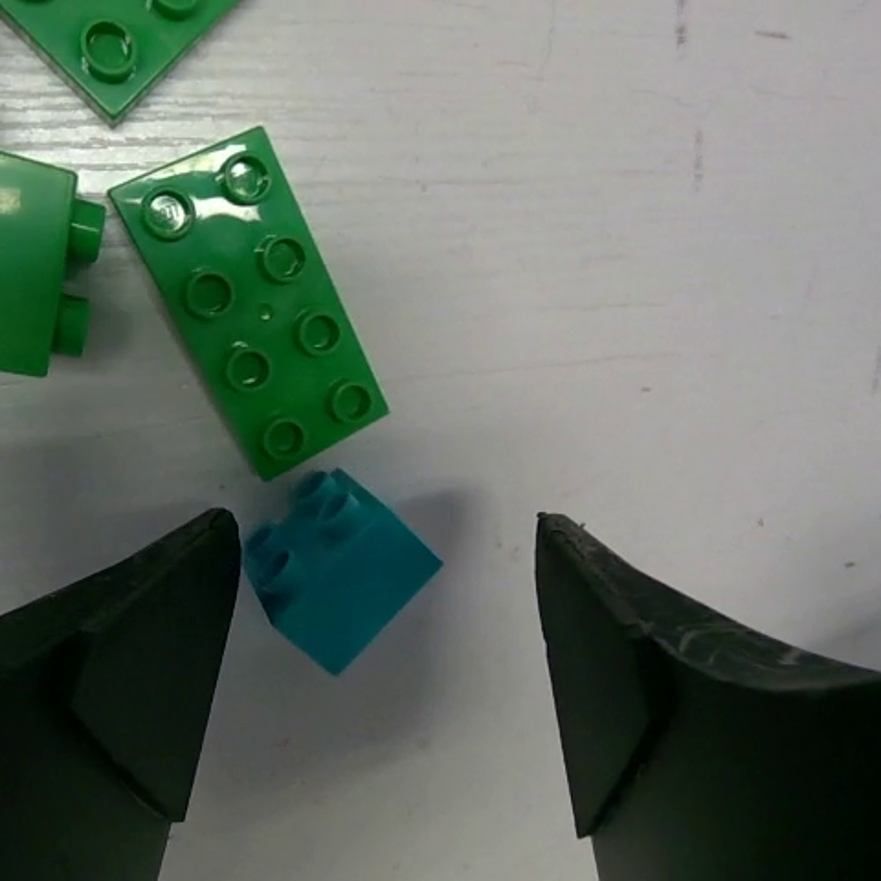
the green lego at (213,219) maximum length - 6.2 centimeters
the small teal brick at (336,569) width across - 3.1 centimeters
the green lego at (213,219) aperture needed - 3.2 centimeters
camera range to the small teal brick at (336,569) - 13.8 centimeters
